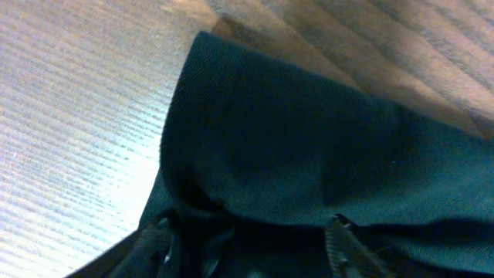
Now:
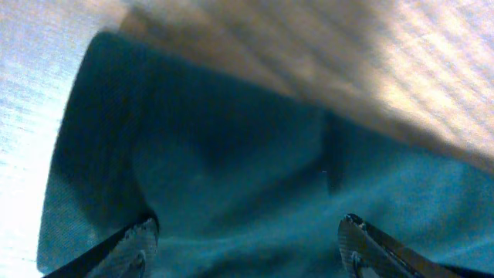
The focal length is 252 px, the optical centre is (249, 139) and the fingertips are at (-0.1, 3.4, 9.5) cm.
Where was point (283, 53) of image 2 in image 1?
[349, 51]
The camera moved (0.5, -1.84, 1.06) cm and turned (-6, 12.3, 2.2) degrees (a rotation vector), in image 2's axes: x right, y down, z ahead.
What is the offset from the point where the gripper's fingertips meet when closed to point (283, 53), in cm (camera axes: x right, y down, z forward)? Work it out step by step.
Match in image 1: (349, 51)
Lens distortion: small
Without the rotation = (349, 51) rotated by (6, -12.3, -2.2) degrees = (289, 24)
Shift in y = 24 - 53 = -29 px
Pixels from centre = 24 - 139 = -115 px
Depth = (focal length · move down - pixels from centre · move ahead) / shift = (252 · (-1.84) - (-115) · 1.06) / (-29) = (-463.68 - (-121.9)) / (-29) = -341.78 / (-29) = 11.8 cm
Right of the camera = (x - centre x) · depth / focal length = (283 - 249) · 11.8 / 252 = 1.6 cm
Down from the camera = (y - centre y) · depth / focal length = (53 - 139) · 11.8 / 252 = -4.0 cm
Offset = (right, down, depth) - fingertips = (1.6, -4.0, 11.8) - (-0.1, 3.4, 9.5) = (1.7, -7.4, 2.3) cm
Between the fingers? no
